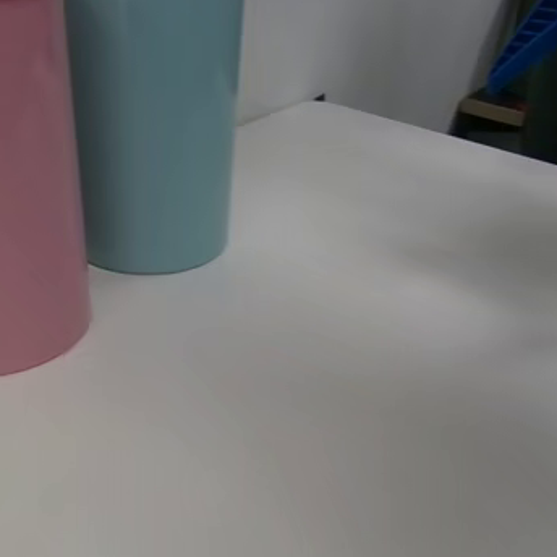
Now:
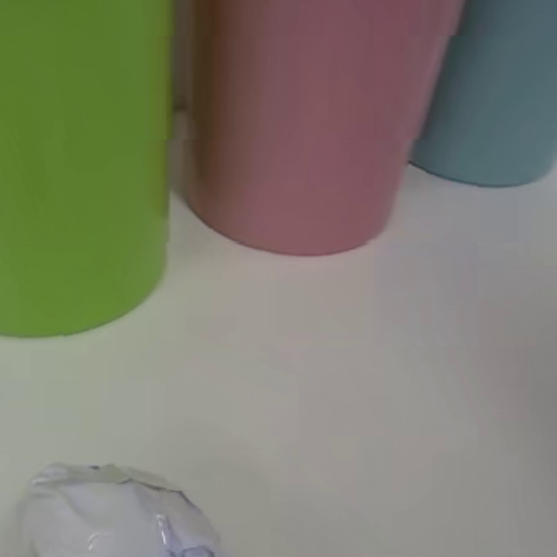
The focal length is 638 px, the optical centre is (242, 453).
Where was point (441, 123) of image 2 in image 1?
[113, 231]
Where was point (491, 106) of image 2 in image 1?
[146, 209]
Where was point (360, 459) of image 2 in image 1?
[88, 538]
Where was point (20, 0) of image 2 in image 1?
out of view
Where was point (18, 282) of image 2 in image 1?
out of view
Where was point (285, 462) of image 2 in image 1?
out of view
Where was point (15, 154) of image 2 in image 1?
out of view
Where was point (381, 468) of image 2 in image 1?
[108, 540]
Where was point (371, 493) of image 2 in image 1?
out of view
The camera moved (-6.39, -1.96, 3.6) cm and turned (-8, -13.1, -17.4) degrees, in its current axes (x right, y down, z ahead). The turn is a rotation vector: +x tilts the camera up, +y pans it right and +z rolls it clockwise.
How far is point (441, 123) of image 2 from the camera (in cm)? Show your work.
In image 1: (113, 231)
Lens distortion: small
With the camera's turn undone = (113, 231) rotated by (8, 13.1, 17.4) degrees = (345, 120)
Shift in x = 345 - 441 = -96 px
Pixels from centre = 345 - 242 = 103 px
Depth = (focal length * move right - pixels from centre * move ahead) / shift = (638 * (-6.39) - 103 * 3.6) / (-96) = (-4076.82 - 370.8) / (-96) = -4447.62 / (-96) = 46.3 cm
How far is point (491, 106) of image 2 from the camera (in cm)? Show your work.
In image 1: (146, 209)
Lens distortion: small
With the camera's turn undone = (146, 209) rotated by (8, 13.1, 17.4) degrees = (386, 103)
Shift in x = 386 - 491 = -105 px
Pixels from centre = 386 - 242 = 144 px
Depth = (focal length * move right - pixels from centre * move ahead) / shift = (638 * (-6.39) - 144 * 3.6) / (-105) = (-4076.82 - 518.4) / (-105) = -4595.22 / (-105) = 43.8 cm
